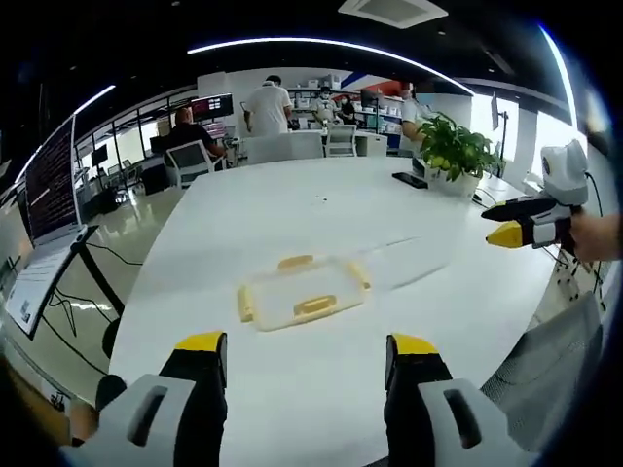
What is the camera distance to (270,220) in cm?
50.8

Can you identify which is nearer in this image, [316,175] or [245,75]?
[316,175]

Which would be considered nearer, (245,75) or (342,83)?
(245,75)

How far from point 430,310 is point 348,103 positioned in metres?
5.239

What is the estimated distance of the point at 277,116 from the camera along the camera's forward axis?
2.153m

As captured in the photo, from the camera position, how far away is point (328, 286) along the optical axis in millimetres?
321

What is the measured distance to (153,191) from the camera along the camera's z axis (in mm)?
3155

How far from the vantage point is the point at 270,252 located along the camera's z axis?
1.313 feet

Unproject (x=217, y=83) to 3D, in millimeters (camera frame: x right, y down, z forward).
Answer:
(-2416, -4232, 3886)

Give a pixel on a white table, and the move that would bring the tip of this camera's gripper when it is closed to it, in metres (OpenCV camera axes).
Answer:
(292,209), offset (-0.039, -0.137, 0.429)

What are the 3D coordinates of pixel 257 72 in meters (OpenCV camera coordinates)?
(-1.360, -4.555, 4.031)

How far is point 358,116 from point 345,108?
1.252 feet

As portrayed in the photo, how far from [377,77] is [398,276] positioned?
22.336ft

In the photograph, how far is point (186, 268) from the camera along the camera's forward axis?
0.362 metres

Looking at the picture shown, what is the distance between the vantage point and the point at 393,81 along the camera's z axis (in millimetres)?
4560

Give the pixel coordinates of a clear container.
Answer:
(303, 293)

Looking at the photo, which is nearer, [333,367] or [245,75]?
[333,367]

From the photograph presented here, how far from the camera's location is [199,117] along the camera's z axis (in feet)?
7.790

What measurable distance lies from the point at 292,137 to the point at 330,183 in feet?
1.720
